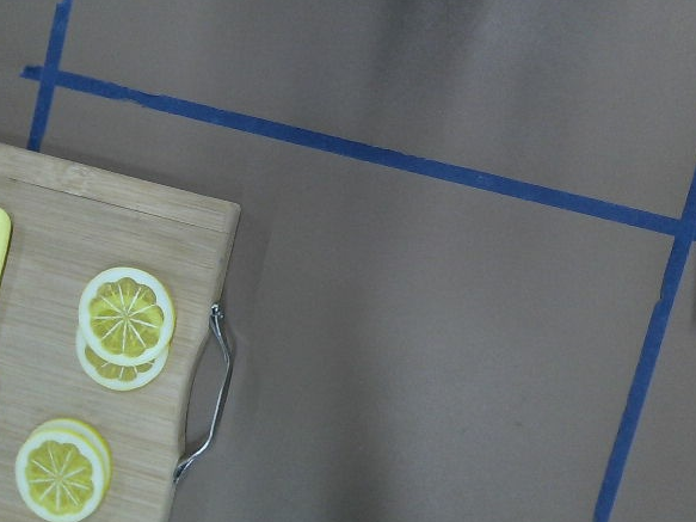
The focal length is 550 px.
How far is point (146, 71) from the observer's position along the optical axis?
341 mm

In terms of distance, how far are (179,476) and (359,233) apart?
7.39 inches

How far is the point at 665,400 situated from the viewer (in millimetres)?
331

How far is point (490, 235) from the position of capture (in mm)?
332

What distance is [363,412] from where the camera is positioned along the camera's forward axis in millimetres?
347

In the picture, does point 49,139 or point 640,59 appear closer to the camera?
point 640,59

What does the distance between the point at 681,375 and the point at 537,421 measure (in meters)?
0.09

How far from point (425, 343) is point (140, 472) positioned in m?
0.19

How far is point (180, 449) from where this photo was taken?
0.35m

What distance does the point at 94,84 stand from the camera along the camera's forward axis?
0.34 metres

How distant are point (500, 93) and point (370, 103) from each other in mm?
77

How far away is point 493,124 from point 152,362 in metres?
0.25

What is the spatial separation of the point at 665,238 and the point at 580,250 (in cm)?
4.9

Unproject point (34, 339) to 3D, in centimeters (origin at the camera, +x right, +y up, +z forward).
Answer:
(-19.3, -4.8, 34.1)

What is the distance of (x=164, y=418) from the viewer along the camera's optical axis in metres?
0.34

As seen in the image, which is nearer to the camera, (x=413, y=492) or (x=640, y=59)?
(x=640, y=59)

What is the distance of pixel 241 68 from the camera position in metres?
0.34

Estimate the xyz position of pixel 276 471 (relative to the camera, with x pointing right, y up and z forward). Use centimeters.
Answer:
(-4.5, -13.3, 35.4)

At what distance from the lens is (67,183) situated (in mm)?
334

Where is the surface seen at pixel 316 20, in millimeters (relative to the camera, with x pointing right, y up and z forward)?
(-19, 145, 330)
